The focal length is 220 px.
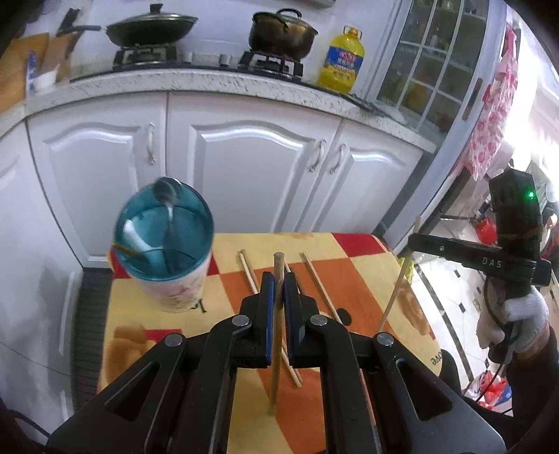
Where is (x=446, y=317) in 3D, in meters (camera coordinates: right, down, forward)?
(1.131, 0.594, 1.004)

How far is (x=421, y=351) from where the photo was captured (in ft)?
0.984

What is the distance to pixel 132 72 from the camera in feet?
0.925

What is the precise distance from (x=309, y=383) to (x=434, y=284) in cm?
146.0

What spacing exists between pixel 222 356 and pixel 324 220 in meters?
0.788

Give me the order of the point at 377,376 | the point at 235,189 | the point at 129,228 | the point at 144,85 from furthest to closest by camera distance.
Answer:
the point at 235,189 → the point at 144,85 → the point at 129,228 → the point at 377,376

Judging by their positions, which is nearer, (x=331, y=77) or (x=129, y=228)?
(x=129, y=228)

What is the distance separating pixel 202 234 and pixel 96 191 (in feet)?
1.587

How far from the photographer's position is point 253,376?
233 millimetres

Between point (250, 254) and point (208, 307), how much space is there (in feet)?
0.415

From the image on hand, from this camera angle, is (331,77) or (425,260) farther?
(425,260)

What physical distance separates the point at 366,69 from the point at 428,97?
41.6 cm

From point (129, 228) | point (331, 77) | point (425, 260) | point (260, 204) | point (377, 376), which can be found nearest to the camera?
point (377, 376)

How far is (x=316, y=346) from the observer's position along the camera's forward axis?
0.071 meters

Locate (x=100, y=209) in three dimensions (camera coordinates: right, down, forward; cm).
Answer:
(-53.5, -5.8, 49.1)

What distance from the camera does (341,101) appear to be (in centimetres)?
45.1

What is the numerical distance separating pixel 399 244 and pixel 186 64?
1070 millimetres

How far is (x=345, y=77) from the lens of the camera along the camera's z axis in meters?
0.764

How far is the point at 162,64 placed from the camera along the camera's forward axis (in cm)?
38.0

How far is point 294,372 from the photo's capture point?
244 mm

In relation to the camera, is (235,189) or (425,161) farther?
(425,161)

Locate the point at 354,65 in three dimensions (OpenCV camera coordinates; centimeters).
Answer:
(35.3, -73.7, 71.8)

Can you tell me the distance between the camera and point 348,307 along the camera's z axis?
1.136ft
